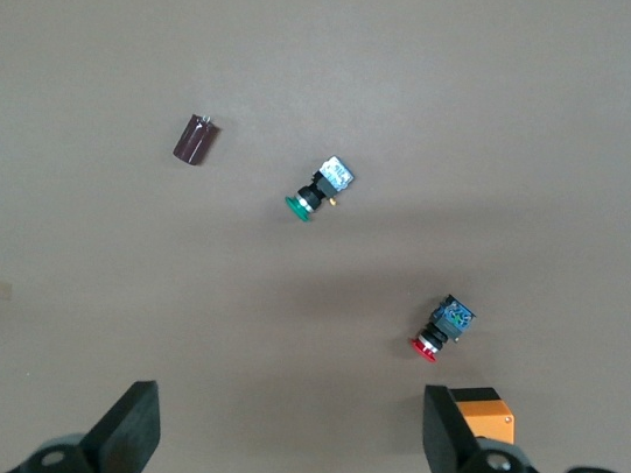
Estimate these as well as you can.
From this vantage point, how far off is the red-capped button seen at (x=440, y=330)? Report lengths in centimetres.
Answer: 53.4
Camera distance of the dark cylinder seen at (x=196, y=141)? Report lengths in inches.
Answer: 19.9
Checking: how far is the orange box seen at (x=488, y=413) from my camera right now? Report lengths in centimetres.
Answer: 51.5
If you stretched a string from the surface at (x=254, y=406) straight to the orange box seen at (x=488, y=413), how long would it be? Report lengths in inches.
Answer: 11.3
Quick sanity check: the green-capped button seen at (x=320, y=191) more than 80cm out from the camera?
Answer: Nope.
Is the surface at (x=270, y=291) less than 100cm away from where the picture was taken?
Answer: Yep.
